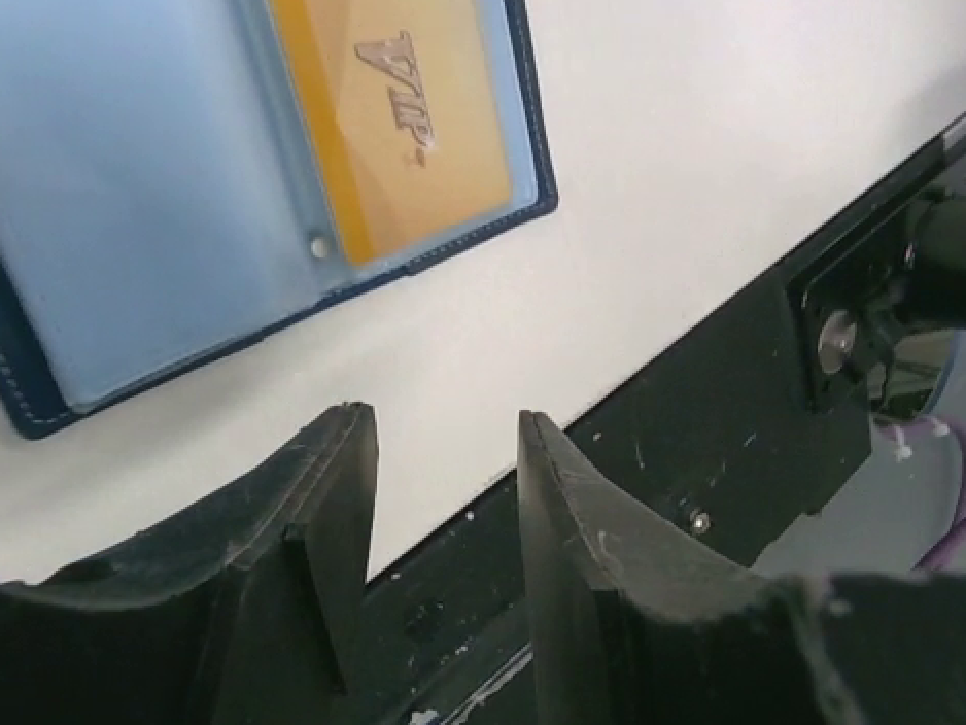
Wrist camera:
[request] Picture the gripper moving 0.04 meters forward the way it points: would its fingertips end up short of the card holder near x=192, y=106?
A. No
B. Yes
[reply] B
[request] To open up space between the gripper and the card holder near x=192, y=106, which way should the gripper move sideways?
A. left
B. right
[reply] B
